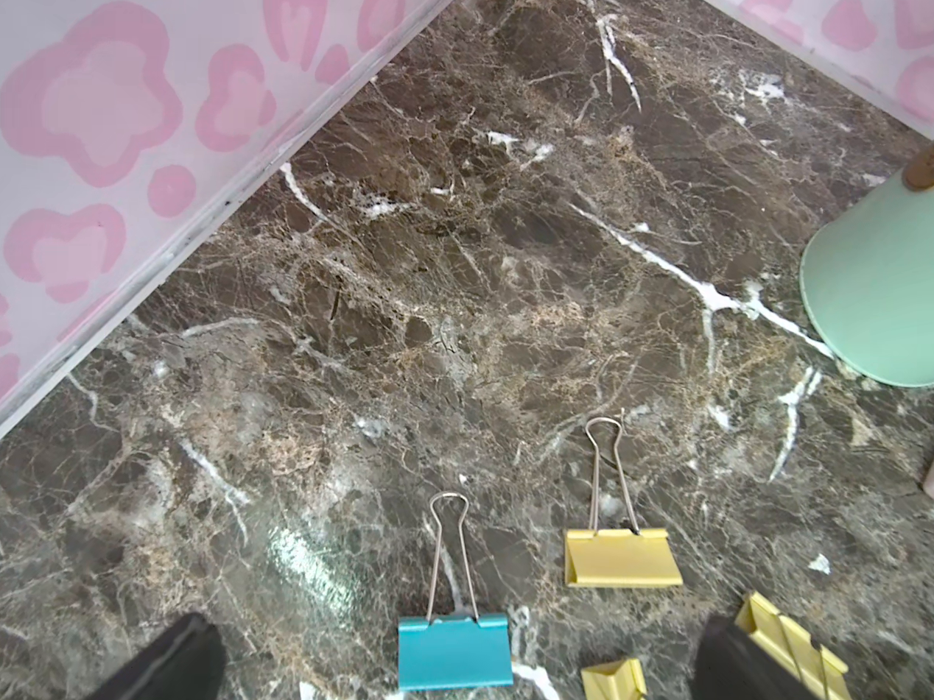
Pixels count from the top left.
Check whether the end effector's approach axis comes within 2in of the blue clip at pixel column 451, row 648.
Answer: No.
